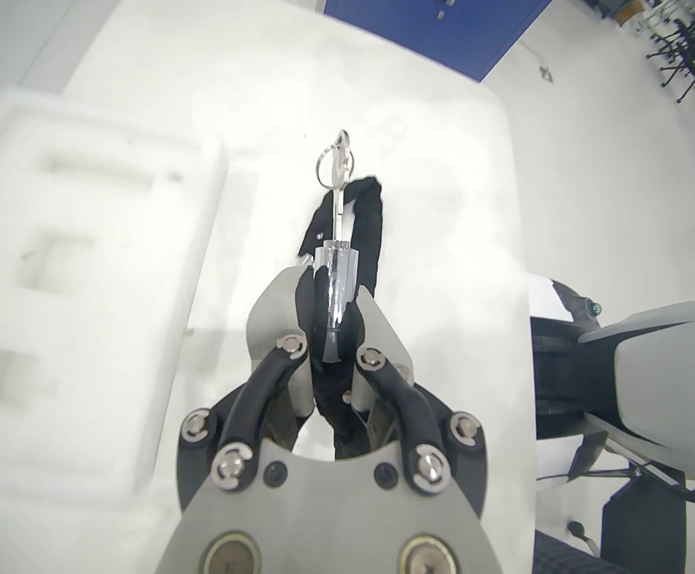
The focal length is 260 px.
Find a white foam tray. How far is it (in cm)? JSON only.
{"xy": [109, 202], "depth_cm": 20.4}
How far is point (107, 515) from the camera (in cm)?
18.1
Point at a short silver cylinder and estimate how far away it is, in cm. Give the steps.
Pixel: (336, 256)
Edges: (328, 362), (337, 241)
Span in the image = √((337 − 328)² + (362 − 241)²) = 121 px
Real span ≈ 5.2 cm
Distance from the camera = focal length × real span ÷ span in the image = 260 × 5.2 ÷ 121 = 11.2 cm
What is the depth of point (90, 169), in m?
0.21
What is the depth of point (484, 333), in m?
0.32
